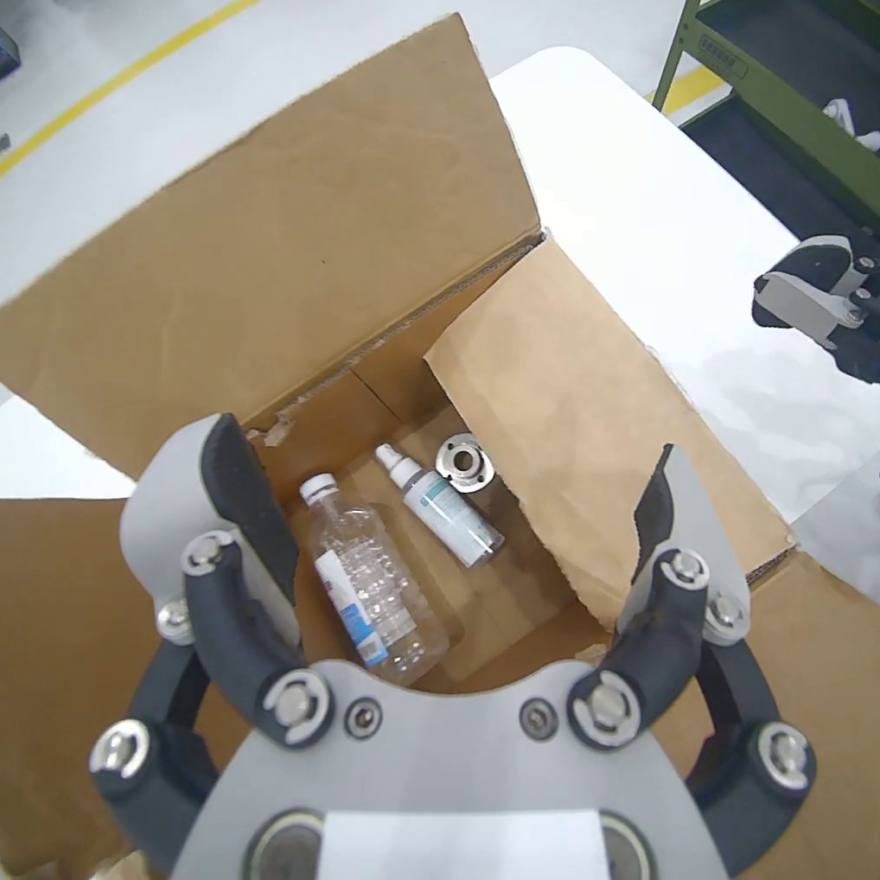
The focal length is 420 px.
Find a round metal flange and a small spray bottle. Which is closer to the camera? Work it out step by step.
Round metal flange: pixel (464, 461), depth ~ 39.5 cm
Small spray bottle: pixel (441, 507), depth ~ 35.6 cm
Compare the depths: 35.6 < 39.5
Closer: small spray bottle
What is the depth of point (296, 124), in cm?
19.5
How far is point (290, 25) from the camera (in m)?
1.452
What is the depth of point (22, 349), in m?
0.198
